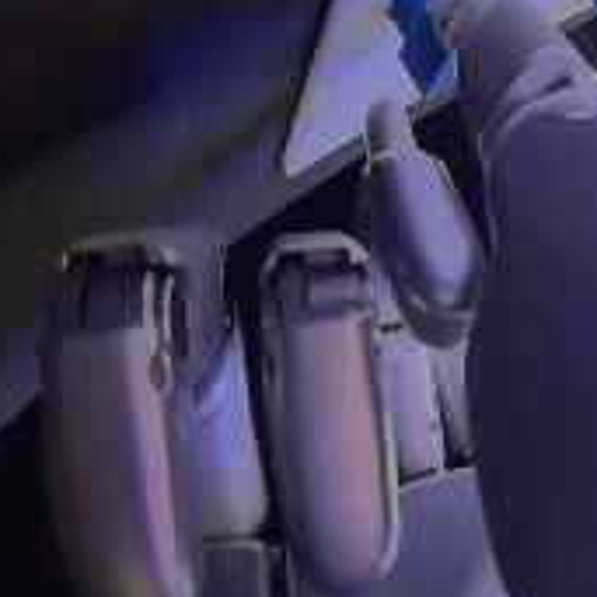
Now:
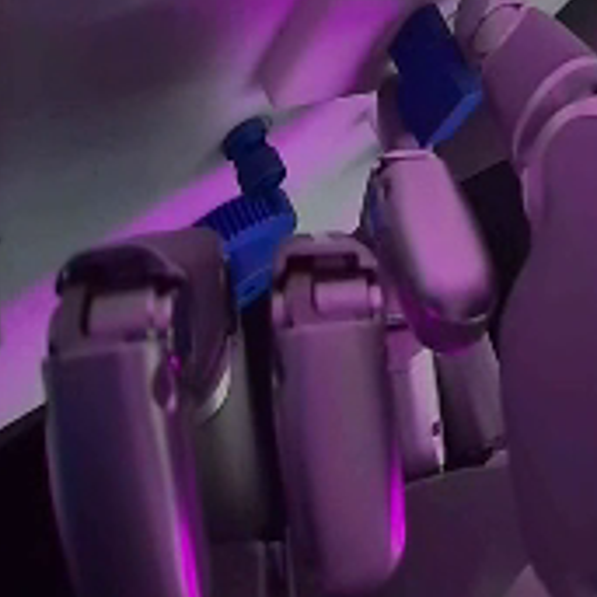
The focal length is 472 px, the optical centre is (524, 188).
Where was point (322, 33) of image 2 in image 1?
out of view
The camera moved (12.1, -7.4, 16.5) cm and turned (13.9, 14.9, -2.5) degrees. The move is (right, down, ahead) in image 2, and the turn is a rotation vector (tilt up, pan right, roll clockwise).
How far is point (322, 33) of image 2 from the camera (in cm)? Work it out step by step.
Match in image 1: out of view, so can't triangulate
Depth ~ 10.1 cm
